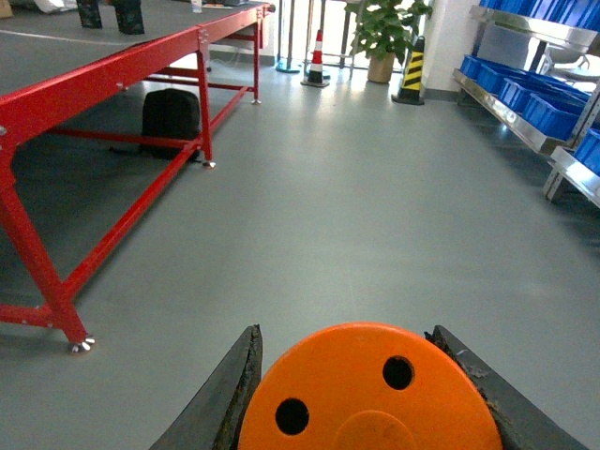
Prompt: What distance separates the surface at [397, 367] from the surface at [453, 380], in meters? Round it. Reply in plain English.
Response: In the real scene, the surface at [397, 367] and the surface at [453, 380] are separated by 0.01 m, point to point.

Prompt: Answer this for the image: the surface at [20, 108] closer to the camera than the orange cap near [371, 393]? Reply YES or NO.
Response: NO

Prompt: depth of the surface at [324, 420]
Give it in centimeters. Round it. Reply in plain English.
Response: In this image, the depth of the surface at [324, 420] is roughly 7 cm.

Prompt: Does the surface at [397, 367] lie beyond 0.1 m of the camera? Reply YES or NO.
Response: NO

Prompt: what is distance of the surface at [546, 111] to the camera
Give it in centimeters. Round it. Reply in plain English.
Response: From the viewpoint of this photo, the surface at [546, 111] is 236 cm away.

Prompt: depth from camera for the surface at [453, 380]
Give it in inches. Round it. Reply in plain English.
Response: Along the camera's viewing axis, the surface at [453, 380] is 3 in out.

